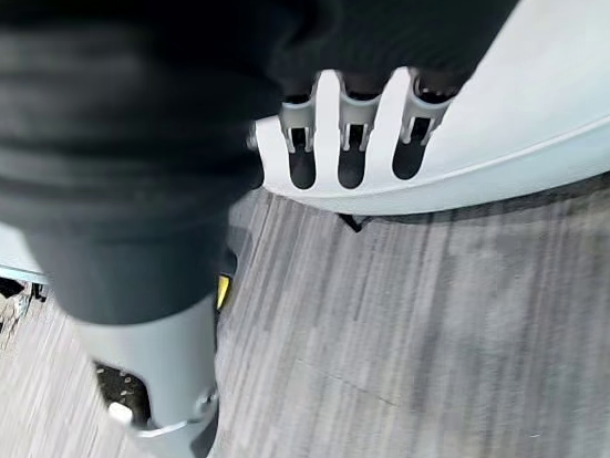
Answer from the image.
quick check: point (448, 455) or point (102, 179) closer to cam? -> point (102, 179)
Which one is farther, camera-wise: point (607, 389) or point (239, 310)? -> point (239, 310)
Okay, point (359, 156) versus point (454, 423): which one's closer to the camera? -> point (359, 156)
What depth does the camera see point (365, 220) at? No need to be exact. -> 86 cm
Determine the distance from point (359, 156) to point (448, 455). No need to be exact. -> 61 cm
